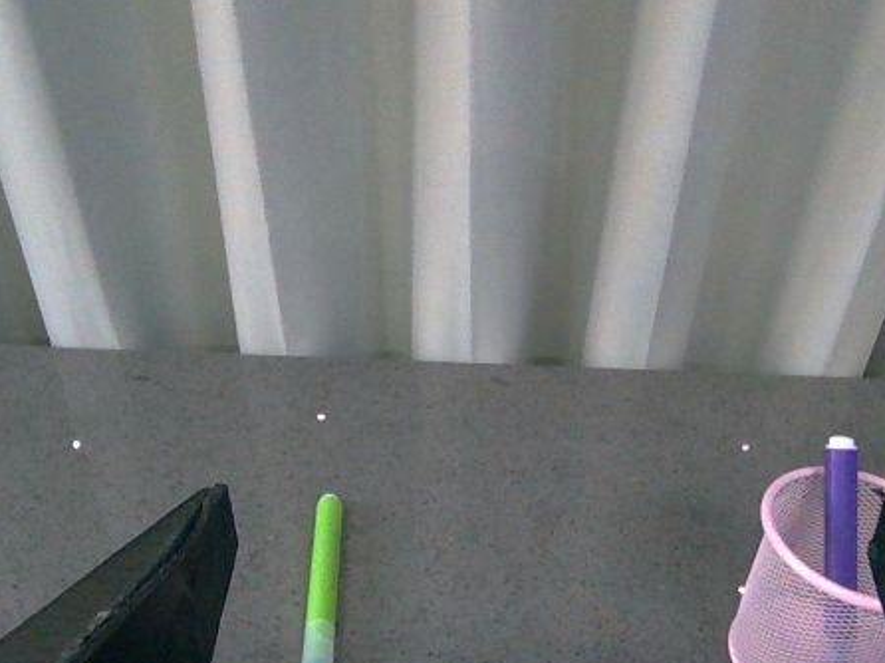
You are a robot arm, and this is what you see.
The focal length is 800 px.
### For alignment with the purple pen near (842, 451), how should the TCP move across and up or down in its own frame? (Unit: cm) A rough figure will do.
right: 17 cm, down: 16 cm

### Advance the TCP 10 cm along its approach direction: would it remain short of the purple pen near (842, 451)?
yep

